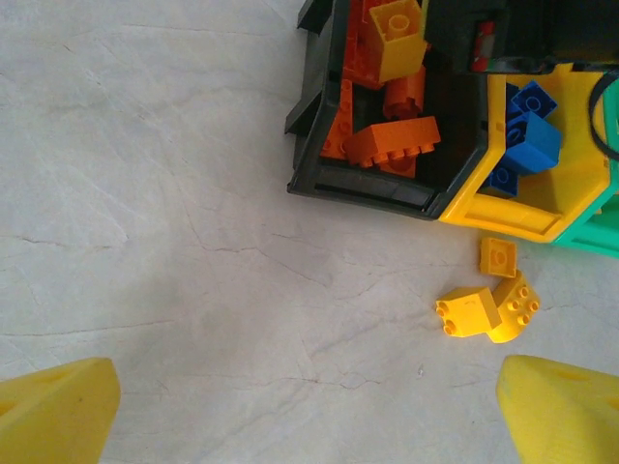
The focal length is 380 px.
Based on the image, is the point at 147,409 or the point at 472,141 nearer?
the point at 147,409

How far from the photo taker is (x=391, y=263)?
0.993 feet

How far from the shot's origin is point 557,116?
32.7 centimetres

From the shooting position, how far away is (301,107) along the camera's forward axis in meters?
0.25

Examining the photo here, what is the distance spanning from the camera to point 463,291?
307 mm

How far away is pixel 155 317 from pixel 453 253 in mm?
242

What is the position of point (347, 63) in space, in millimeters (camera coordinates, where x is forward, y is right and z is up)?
(285, 33, 128)

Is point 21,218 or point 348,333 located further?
point 348,333

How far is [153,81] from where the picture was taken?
25.5cm

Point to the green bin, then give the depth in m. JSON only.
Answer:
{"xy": [595, 242], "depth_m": 0.342}

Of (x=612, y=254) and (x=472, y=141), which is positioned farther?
(x=612, y=254)

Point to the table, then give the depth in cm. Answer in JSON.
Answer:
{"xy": [193, 242], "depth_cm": 25.0}

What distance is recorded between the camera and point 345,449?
0.876 ft

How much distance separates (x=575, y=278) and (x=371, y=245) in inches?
9.40

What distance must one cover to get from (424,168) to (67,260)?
255 mm

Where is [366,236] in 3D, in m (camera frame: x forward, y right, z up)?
(0.298, 0.049, -0.002)

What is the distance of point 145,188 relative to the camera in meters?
0.24

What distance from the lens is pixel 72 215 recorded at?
0.743 feet

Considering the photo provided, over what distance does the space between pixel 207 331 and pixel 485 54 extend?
21.6 centimetres
